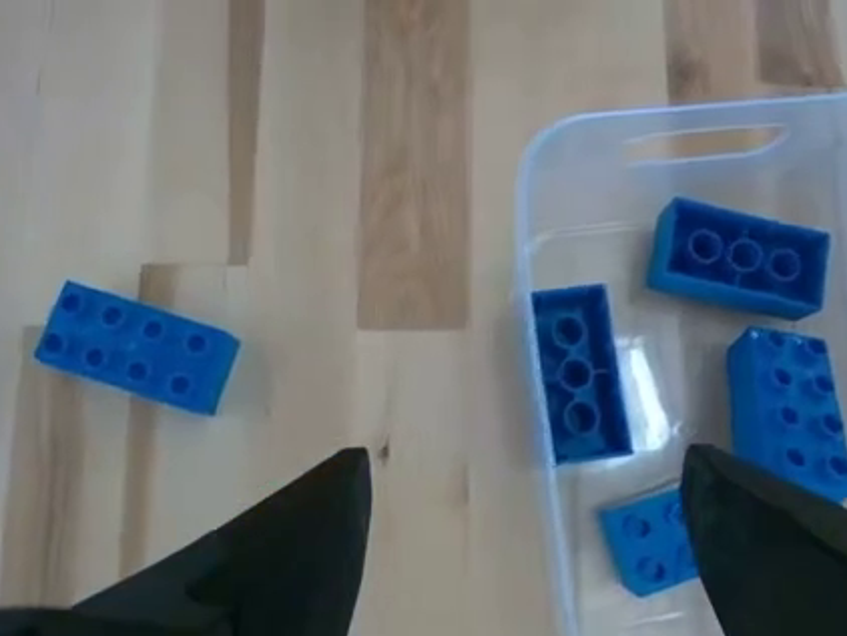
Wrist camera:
Question: How much space is there between your fingertips and the blue block at (133, 348)?
A: 18.0 centimeters B: 42.9 centimeters C: 27.8 centimeters
Answer: A

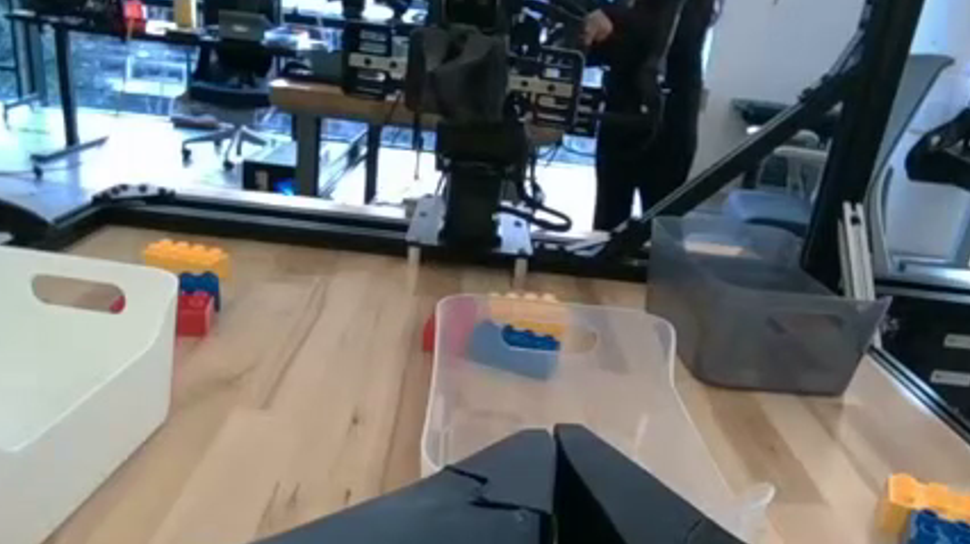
Question: How much space is there between your fingertips and the yellow block at (911, 497)?
A: 13.3 centimeters B: 7.8 centimeters C: 22.8 centimeters D: 39.0 centimeters
Answer: D

